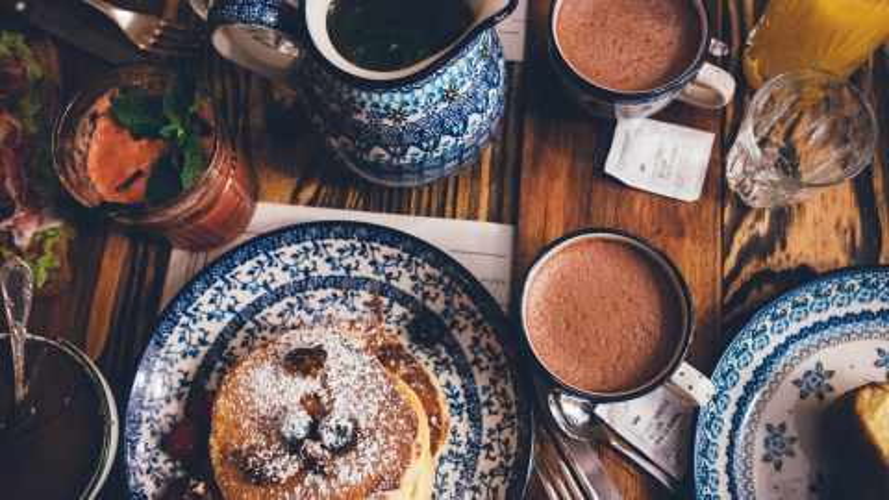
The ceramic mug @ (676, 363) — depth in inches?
18.1 inches.
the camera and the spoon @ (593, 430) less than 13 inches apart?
No.
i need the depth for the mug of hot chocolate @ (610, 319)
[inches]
18.8 inches.
